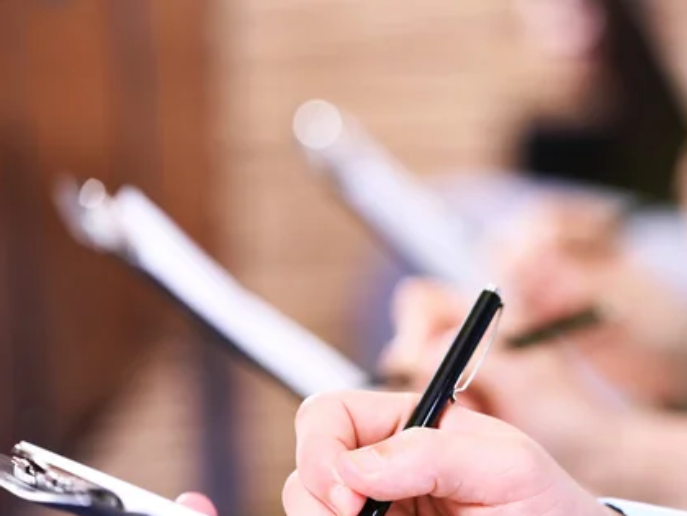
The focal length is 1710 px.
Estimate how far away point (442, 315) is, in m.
1.038
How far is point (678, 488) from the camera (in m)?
1.063
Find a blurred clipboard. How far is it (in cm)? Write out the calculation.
Position in the image: (205, 285)
Endpoints: (61, 184), (359, 387)
Apparent size = √((359 - 61)² + (387 - 184)²) = 361 px
Real size ≈ 20.1 cm
Distance = focal length · real size / apparent size = 1710 · 20.1 / 361 = 95.2 cm
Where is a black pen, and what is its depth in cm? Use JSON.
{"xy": [426, 413], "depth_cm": 67.6}
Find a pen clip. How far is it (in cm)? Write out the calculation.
Position in the image: (480, 359)
Endpoints: (455, 398), (502, 305)
Apparent size = √((502 - 455)² + (398 - 305)²) = 104 px
Real size ≈ 4.3 cm
Distance = focal length · real size / apparent size = 1710 · 4.3 / 104 = 70.7 cm
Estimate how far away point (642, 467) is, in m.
1.091
